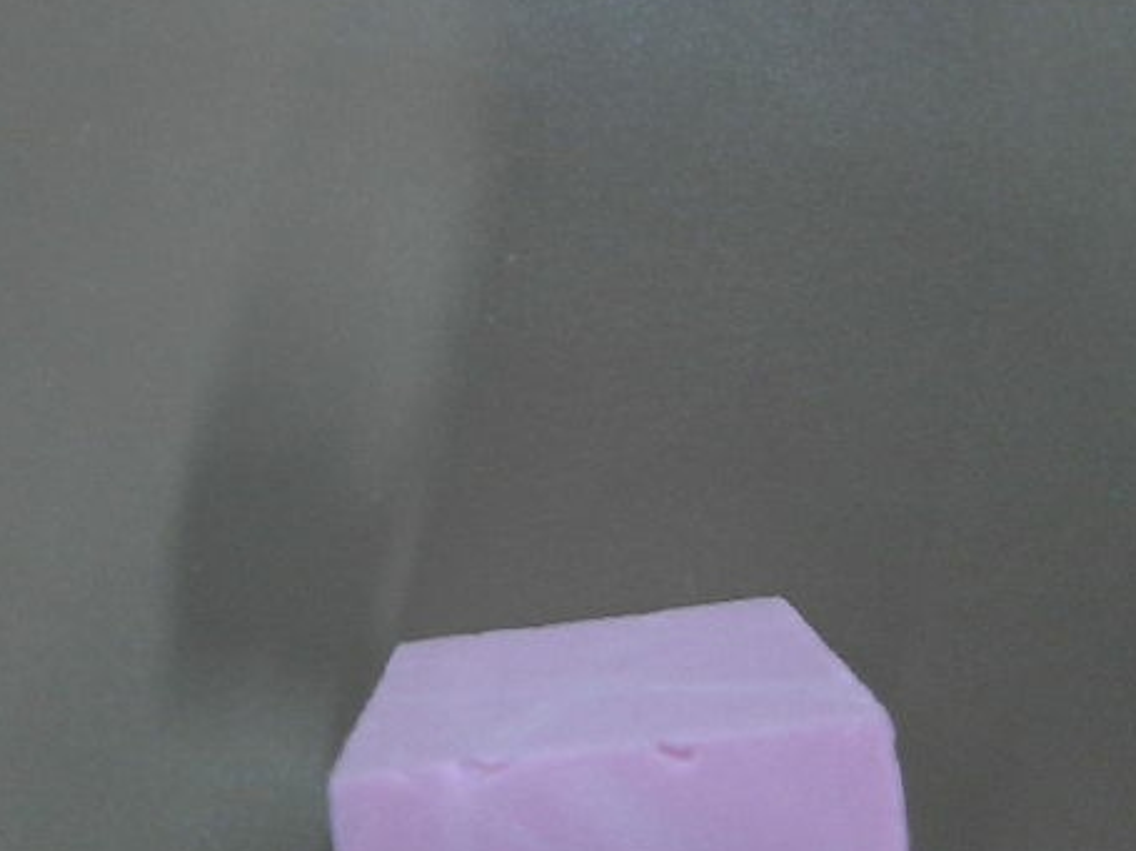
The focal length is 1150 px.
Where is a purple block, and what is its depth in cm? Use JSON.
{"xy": [680, 764], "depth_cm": 12.6}
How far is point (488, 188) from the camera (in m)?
0.188
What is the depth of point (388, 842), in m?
0.125
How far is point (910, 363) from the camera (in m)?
0.188
